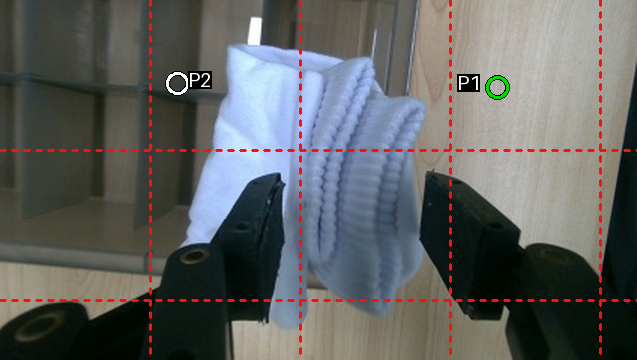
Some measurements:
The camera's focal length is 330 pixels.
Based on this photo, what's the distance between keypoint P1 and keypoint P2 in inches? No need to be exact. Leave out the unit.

8

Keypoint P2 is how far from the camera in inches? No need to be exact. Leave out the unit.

8

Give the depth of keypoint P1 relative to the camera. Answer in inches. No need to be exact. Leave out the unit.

8

